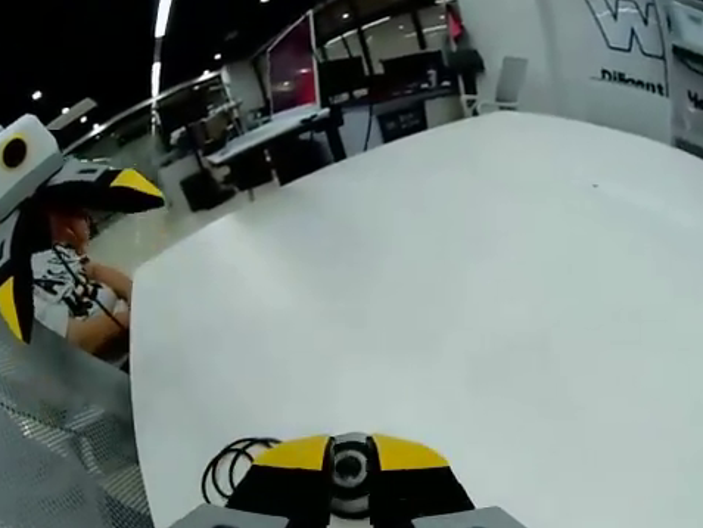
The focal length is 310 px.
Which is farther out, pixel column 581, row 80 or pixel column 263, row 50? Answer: pixel column 263, row 50
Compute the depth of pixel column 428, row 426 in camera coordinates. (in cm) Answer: 15.2
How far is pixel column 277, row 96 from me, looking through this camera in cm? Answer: 76.6
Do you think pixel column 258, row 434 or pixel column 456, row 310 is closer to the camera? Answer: pixel column 258, row 434
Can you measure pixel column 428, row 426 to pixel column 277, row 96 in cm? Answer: 86.7
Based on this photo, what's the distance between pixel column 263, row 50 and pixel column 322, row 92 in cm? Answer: 545.0
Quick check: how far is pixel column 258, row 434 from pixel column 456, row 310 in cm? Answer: 16.3
